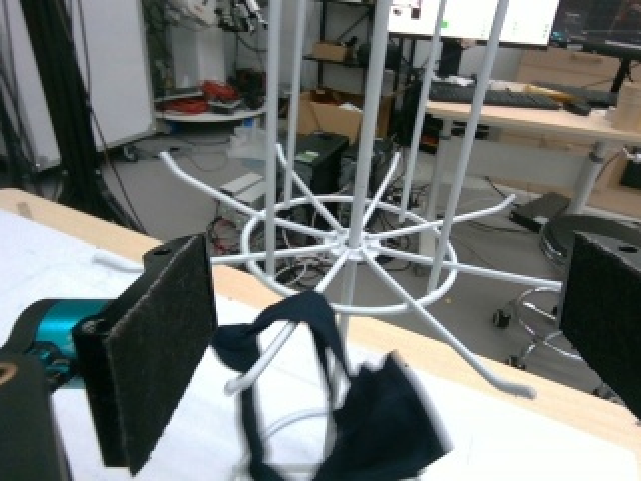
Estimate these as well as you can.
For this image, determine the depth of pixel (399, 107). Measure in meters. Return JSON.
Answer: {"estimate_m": 2.6}
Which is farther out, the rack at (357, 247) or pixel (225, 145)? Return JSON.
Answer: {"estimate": "pixel (225, 145)"}
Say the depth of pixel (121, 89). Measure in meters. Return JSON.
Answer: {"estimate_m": 2.3}
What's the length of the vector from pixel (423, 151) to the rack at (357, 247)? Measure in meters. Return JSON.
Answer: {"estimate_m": 2.8}
